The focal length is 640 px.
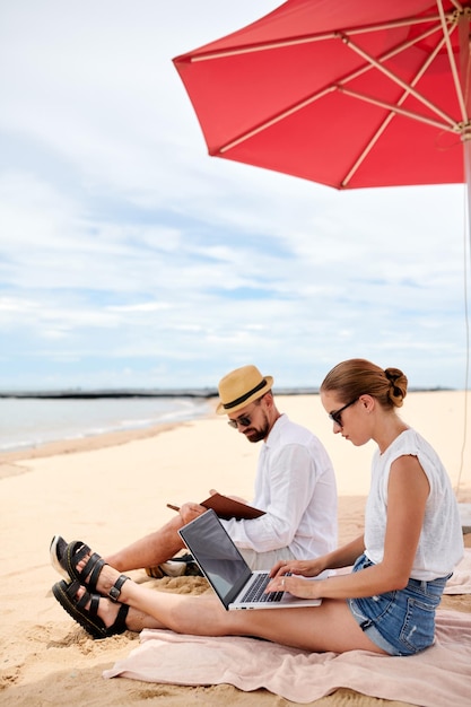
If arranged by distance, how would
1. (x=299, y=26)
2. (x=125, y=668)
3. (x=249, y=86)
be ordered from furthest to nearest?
1. (x=249, y=86)
2. (x=299, y=26)
3. (x=125, y=668)

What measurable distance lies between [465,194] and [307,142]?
1.54 m

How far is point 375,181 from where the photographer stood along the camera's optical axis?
638 centimetres

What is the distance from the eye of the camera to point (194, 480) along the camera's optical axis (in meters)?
8.75

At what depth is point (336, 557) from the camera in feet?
9.39

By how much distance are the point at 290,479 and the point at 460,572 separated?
1621 mm

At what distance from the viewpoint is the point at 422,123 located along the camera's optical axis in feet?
19.2

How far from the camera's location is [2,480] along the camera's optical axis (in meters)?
9.18

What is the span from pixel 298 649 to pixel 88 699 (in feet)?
3.04

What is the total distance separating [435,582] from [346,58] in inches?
156

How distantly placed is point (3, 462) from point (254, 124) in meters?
8.48

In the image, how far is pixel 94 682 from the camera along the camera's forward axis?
8.66ft

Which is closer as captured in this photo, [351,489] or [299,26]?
[299,26]

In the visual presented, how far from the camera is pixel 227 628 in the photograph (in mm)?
2910

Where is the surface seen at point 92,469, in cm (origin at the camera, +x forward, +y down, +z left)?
(1026, 184, 229)

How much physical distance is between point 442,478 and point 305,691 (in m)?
0.96

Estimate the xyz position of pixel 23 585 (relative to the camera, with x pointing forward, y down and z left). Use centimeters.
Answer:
(425, 153, 140)

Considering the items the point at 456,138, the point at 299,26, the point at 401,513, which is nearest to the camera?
the point at 401,513

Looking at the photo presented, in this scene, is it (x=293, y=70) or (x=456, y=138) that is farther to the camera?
(x=456, y=138)

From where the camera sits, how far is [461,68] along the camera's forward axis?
460cm

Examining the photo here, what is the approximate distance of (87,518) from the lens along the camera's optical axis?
632 cm

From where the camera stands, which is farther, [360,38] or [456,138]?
[456,138]

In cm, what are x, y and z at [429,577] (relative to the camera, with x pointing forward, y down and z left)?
(239, 83, -72)
